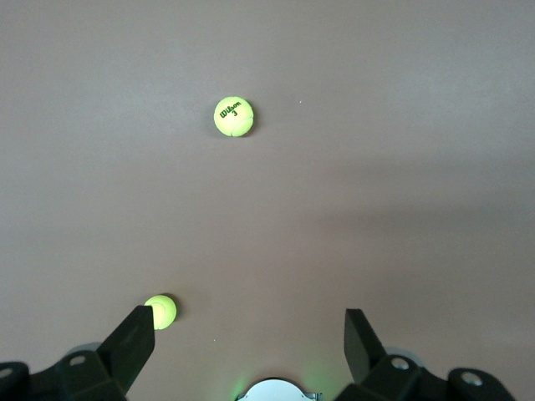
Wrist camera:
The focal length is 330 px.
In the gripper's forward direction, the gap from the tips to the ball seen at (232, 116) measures 39.7 centimeters.
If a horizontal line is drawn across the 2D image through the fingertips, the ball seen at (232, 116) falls above it.
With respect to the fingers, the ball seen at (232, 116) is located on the left.
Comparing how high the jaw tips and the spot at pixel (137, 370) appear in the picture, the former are higher.
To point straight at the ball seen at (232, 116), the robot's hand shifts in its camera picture up.
